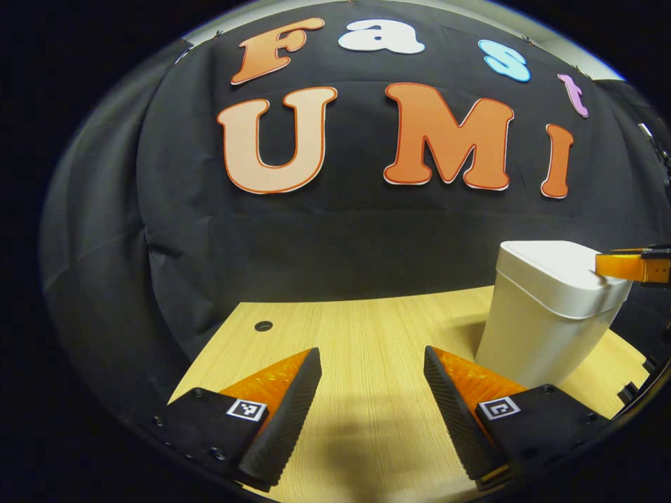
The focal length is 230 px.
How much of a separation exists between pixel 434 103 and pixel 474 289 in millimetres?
669

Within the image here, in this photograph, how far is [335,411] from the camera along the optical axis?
31.1cm

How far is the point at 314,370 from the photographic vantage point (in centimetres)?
13.3

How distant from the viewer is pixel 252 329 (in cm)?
57.8

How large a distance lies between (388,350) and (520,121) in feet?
2.67

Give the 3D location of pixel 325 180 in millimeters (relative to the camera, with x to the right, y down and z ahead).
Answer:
(-28, -190, 506)

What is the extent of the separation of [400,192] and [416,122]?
20.6 cm

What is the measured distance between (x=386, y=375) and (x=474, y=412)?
405 mm

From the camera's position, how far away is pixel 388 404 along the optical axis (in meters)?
0.32

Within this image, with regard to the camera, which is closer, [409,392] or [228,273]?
[409,392]

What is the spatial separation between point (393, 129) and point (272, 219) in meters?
0.39

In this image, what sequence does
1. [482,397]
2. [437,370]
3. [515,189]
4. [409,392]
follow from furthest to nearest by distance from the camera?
[515,189], [409,392], [437,370], [482,397]

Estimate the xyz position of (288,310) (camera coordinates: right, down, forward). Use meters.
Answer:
(-0.151, 0.205, 0.663)

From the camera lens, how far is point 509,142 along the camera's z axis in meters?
0.41

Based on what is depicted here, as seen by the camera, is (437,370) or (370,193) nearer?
(437,370)

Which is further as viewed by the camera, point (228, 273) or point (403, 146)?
point (228, 273)

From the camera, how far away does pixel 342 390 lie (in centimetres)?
36.4

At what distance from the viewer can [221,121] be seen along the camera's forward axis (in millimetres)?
434

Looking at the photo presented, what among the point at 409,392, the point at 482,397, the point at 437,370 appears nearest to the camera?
the point at 482,397

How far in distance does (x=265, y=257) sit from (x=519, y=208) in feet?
2.52

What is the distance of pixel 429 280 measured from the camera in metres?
0.62

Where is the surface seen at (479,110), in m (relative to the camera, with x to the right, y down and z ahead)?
(0.348, -0.427, 0.379)

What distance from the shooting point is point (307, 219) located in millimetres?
554
